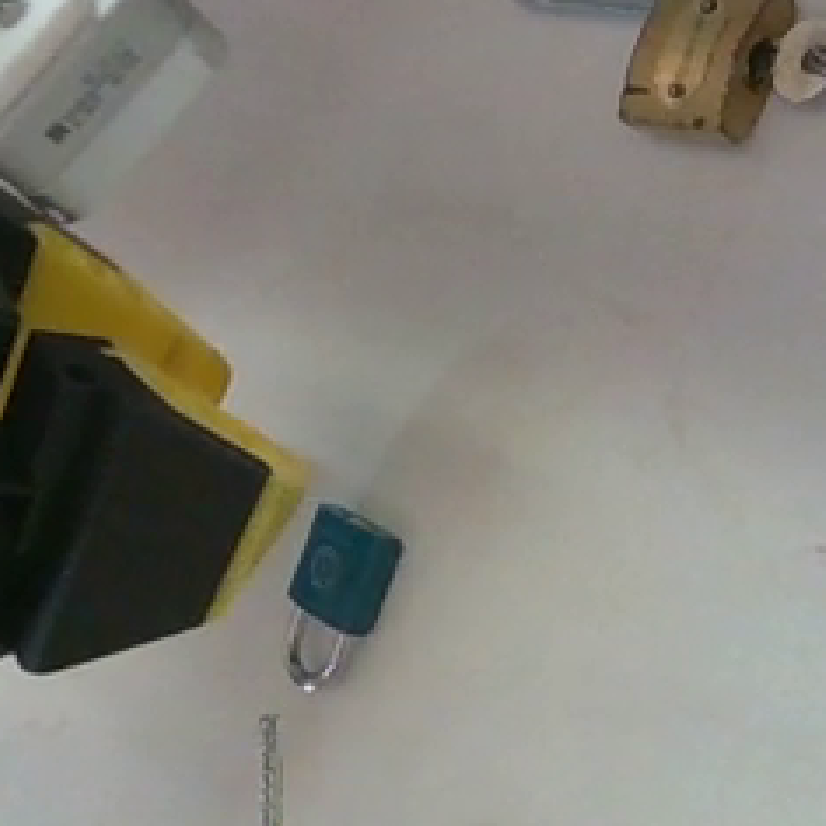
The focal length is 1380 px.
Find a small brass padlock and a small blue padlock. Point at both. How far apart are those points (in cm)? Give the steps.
Small brass padlock: pixel (726, 43), depth ≈ 26.2 cm
Small blue padlock: pixel (344, 579), depth ≈ 31.5 cm
Gap across the image ≈ 12.9 cm
Depth gap = 31.5 - 26.2 = 5.3 cm
Straight-line distance = √(gap across the image² + depth gap²) = √(12.9² + 5.3²) = 13.9 cm
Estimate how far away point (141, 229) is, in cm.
42.4
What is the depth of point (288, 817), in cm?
32.8
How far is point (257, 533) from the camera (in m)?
0.264
